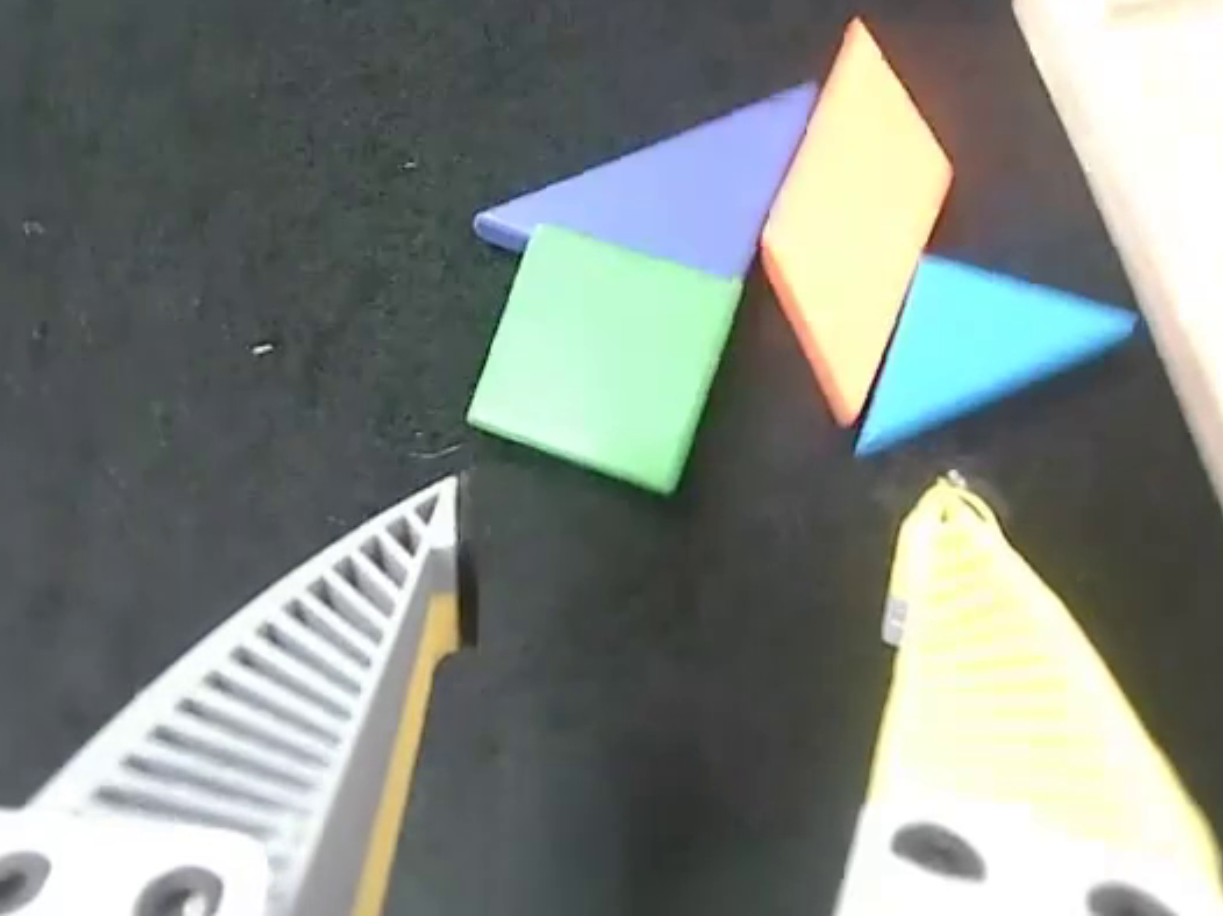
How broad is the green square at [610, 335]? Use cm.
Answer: 3.4 centimetres
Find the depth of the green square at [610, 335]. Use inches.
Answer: 6.4 inches
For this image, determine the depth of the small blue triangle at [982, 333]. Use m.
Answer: 0.165 metres
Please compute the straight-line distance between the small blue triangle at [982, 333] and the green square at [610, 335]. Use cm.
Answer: 5.8 centimetres
